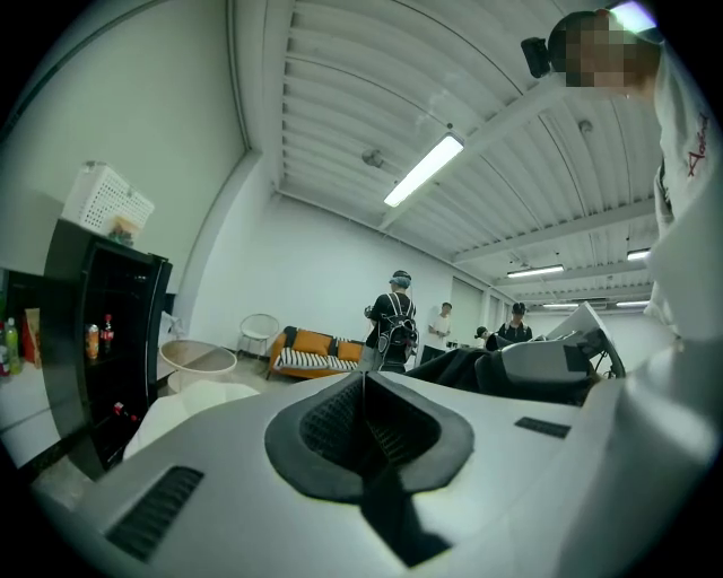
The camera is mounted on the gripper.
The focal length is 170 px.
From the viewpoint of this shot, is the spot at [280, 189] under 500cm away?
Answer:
yes
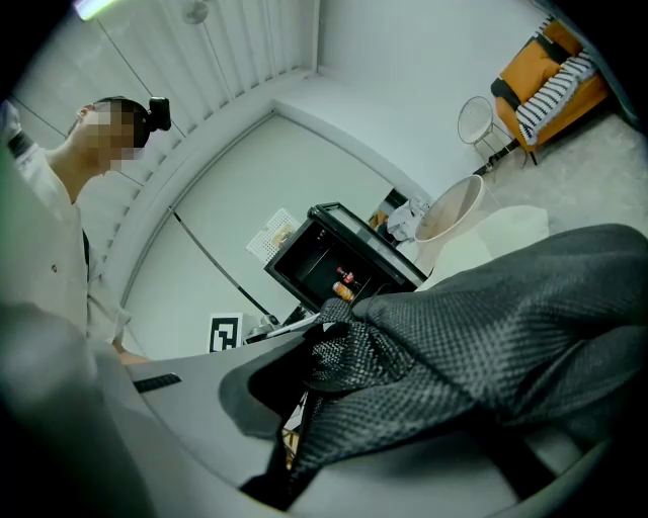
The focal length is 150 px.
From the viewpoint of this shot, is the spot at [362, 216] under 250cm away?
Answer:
yes
